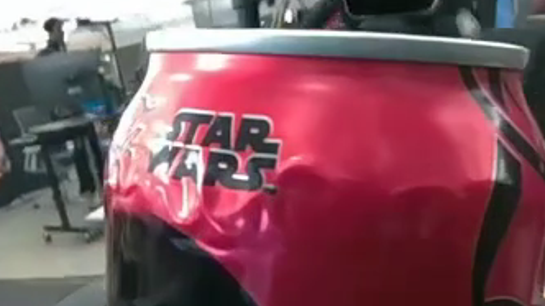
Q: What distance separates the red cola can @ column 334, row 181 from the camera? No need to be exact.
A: 0.06 meters from the camera.
